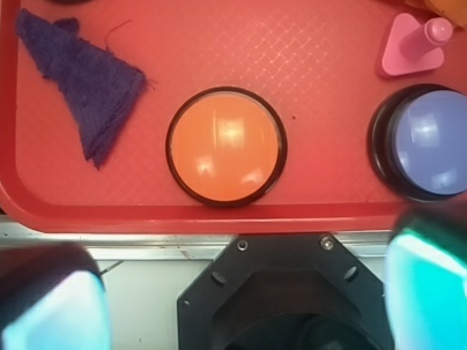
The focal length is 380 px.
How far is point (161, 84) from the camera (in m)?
0.275
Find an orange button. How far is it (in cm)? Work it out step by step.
Location: (225, 146)
Edge pixels: (167, 146), (286, 146)
Size in the image = 286 − 167 = 119 px
True size ≈ 7.7 cm
Depth = focal length × true size / size in the image = 380 × 7.7 / 119 = 24.6 cm
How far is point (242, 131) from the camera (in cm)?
24.4
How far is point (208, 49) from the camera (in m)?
0.278
